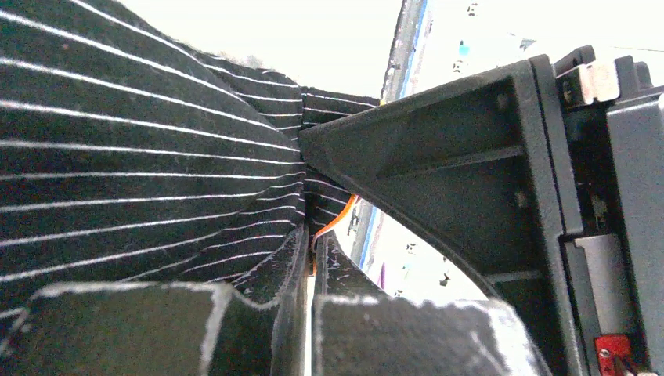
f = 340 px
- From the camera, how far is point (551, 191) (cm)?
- Estimated at 9.0 centimetres.
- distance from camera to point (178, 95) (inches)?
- 3.2 inches, roughly.
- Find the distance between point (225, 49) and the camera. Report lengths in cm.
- 10.2 centimetres or so.
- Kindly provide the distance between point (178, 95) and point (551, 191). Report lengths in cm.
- About 9.9 centimetres.
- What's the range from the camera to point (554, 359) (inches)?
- I'd say 4.0 inches.
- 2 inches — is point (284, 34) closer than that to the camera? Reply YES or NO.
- NO
